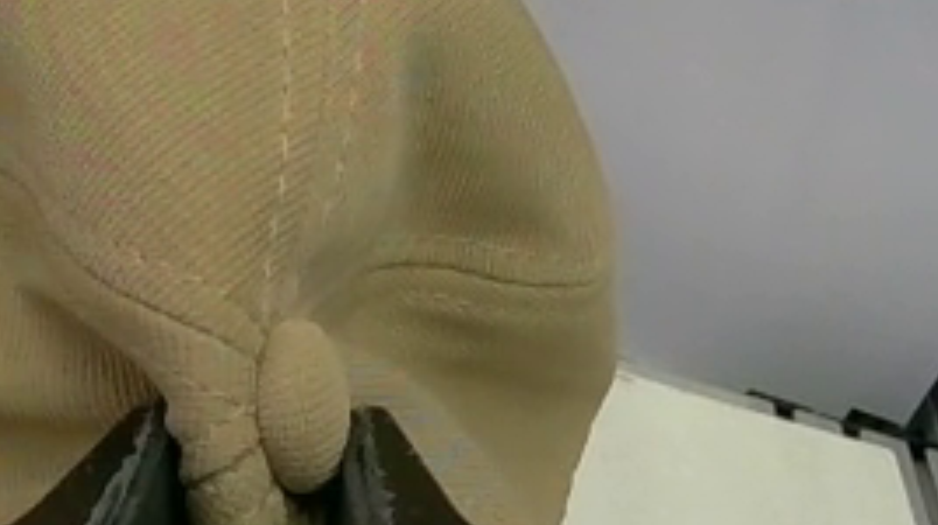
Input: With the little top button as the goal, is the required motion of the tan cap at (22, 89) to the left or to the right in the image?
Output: Right
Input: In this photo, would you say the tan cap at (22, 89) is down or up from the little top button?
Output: Up
